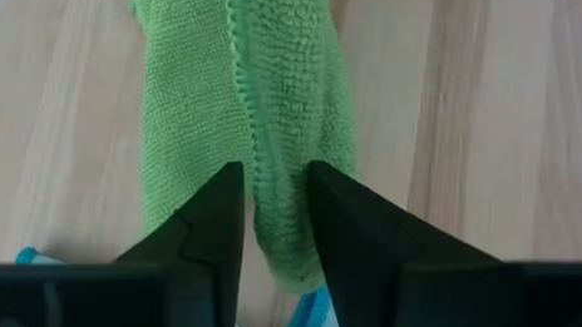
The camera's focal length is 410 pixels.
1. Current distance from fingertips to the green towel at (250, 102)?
Looks like 25 mm.
